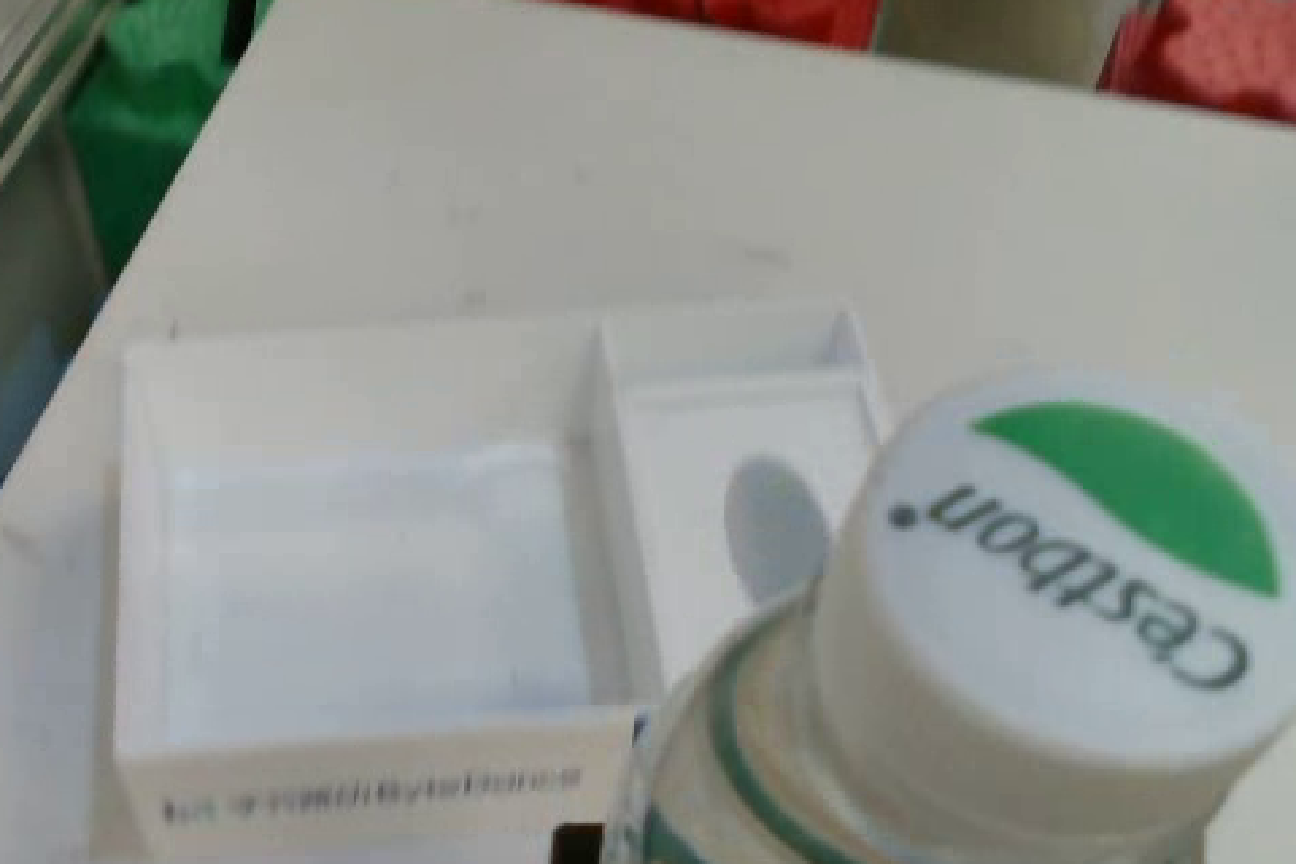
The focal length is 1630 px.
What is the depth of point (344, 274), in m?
0.798
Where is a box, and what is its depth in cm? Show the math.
Position in the image: (427, 552)
Edge pixels: (481, 322), (515, 828)
Span in the image = √((515 − 481)² + (828 − 322)²) = 507 px
Physical span ≈ 21.0 cm
Distance from the camera = focal length × physical span / span in the image = 1630 × 21.0 / 507 = 67.5 cm
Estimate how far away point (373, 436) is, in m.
0.715
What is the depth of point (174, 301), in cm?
78.7
